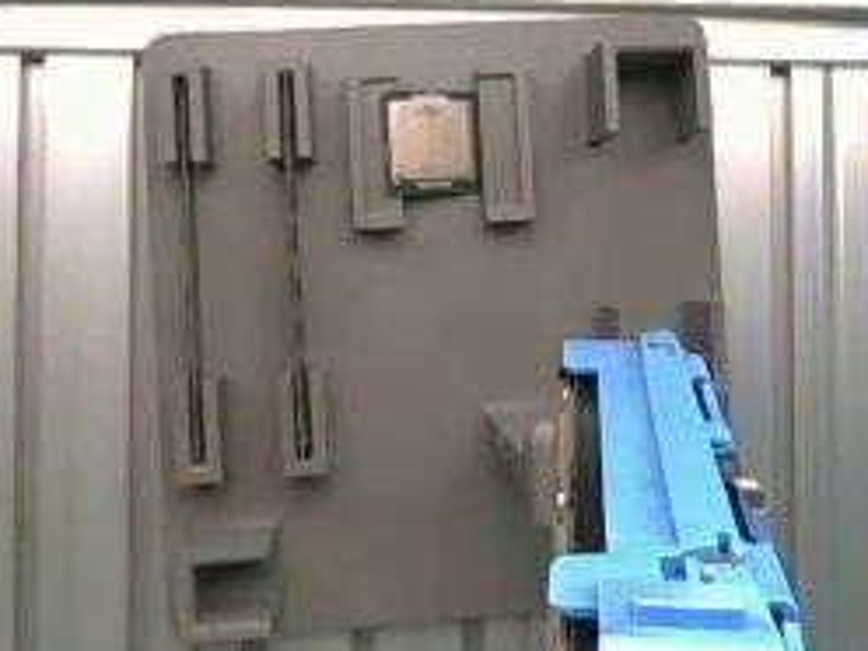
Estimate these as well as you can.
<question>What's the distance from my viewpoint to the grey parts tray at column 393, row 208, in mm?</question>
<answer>499 millimetres.</answer>
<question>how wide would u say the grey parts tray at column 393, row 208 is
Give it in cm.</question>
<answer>20.0 centimetres.</answer>
